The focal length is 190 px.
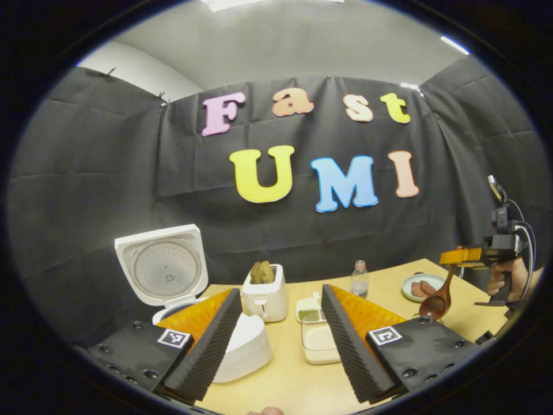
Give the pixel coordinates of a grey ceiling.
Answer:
(300, 41)

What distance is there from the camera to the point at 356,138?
3.057 ft

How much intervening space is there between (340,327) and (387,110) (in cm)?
136.0

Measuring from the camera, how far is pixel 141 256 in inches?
14.78

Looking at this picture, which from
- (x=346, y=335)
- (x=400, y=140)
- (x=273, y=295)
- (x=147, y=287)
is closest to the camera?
(x=346, y=335)

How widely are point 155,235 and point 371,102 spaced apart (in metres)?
1.394

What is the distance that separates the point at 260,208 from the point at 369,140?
0.794 m

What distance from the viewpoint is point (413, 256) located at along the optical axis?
0.902 metres

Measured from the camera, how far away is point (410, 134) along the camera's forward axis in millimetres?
880

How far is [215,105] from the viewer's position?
3.145ft

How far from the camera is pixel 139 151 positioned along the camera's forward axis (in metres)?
0.843

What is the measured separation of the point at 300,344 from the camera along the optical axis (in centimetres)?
41.2

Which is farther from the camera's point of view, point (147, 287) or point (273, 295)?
point (273, 295)

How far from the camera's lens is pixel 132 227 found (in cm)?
78.0

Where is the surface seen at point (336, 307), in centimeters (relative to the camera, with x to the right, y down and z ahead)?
(4.0, 7.6, 10.1)

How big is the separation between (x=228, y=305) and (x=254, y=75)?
2803mm

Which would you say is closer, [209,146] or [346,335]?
[346,335]

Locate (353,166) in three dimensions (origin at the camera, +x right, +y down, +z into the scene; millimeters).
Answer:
(431, -262, 936)
